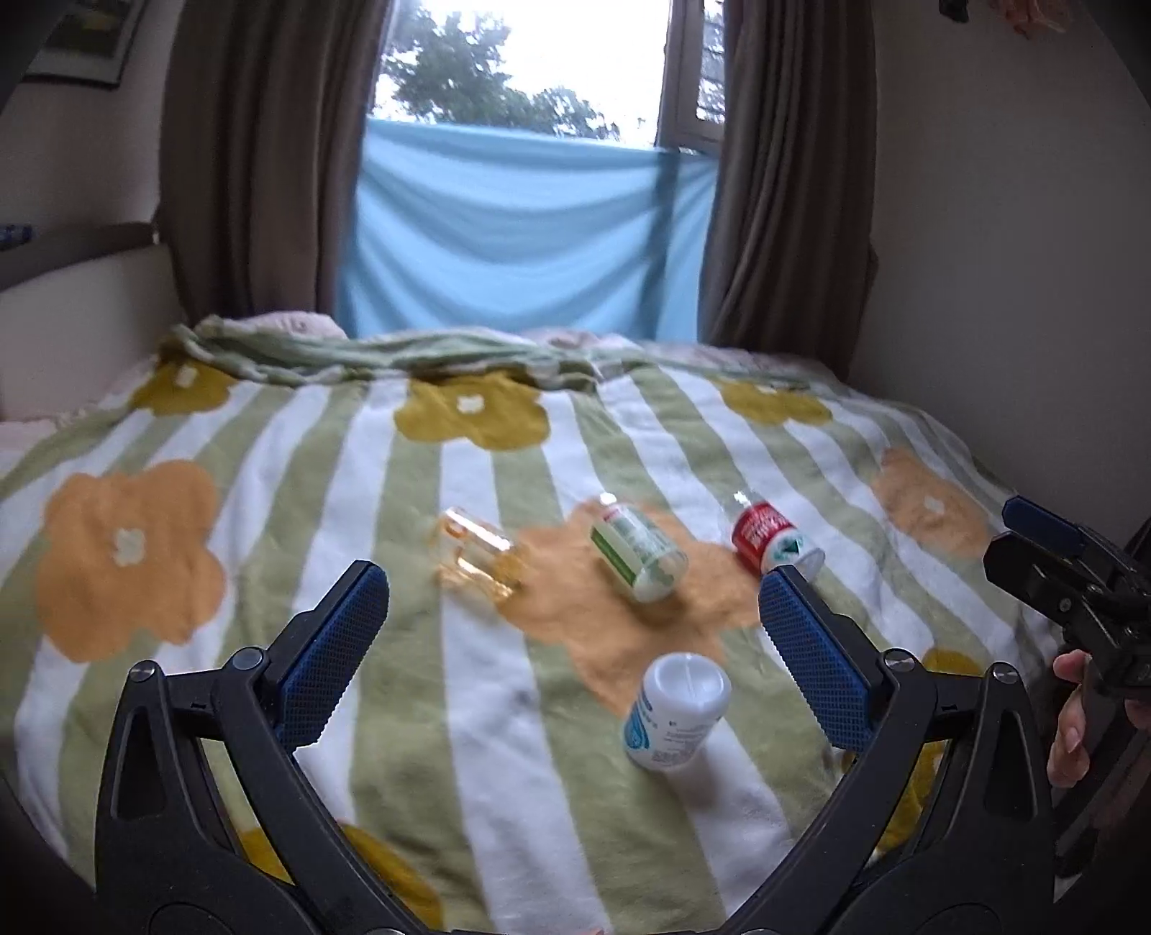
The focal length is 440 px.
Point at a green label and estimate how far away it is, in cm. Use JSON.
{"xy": [639, 552], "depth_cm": 38.5}
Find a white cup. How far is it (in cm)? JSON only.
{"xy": [677, 710], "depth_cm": 22.7}
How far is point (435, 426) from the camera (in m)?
0.632
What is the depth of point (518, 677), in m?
0.306
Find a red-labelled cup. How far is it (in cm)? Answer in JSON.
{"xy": [775, 541], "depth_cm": 40.6}
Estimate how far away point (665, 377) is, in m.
0.821
